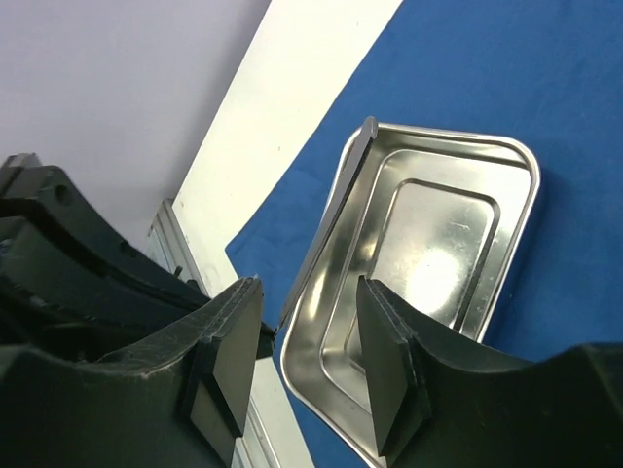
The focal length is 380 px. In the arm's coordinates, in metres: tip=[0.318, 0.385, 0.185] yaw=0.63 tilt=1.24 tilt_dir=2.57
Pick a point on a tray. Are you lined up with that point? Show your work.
Tray: at (429, 207)
Going straight down, the gripper lands at: (486, 296)
Gap right in the picture ≈ -0.038 m
Gap up in the picture ≈ 0.073 m
Picture right, in the arm's axes = (cos(yaw), sin(yaw)) = (cos(0.63), sin(0.63)) = (0.808, 0.589)
Picture up, in the arm's axes = (-sin(yaw), cos(yaw)) = (-0.589, 0.808)
Move = gap right × picture right + gap up × picture up = -0.038 × (0.808, 0.589) + 0.073 × (-0.589, 0.808) = (-0.074, 0.037) m
Goal = tip + move = (0.318, 0.385) + (-0.074, 0.037) = (0.244, 0.422) m
Length of the move = √((-0.074)² + 0.037²) = 0.083 m
Lined up (within 0.02 m)? 0.083 ≥ 0.02, so no
